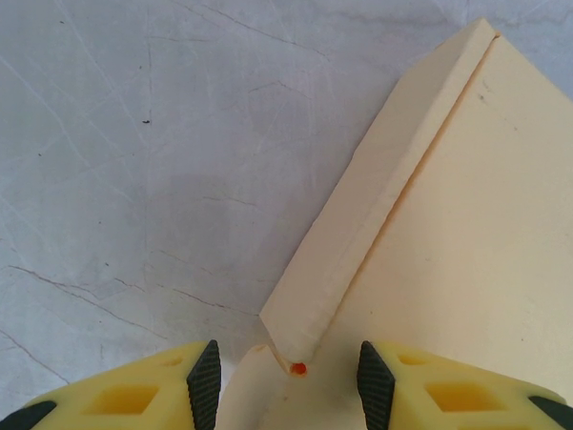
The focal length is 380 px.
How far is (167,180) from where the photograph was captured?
11.7cm

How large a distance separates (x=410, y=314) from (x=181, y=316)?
0.070m

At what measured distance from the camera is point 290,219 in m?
0.127

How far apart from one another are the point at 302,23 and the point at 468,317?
106 mm

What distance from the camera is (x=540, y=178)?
0.104 metres

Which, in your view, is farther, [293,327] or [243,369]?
[243,369]

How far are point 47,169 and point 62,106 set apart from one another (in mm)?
19

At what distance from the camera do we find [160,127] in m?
0.116

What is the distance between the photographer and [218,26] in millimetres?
120

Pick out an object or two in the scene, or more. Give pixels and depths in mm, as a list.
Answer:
- paper box [482,237]: 97 mm
- bench [130,133]: 114 mm

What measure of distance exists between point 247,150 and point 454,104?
0.063 m

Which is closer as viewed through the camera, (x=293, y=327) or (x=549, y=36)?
(x=293, y=327)

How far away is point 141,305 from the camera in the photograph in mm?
115

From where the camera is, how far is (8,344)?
106 millimetres

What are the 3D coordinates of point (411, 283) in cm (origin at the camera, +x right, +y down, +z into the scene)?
(3.1, 1.7, 9.1)

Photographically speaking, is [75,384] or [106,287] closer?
[75,384]

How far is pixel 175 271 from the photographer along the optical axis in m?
0.118

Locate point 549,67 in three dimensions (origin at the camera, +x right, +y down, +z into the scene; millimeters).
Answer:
(110, -62, 156)
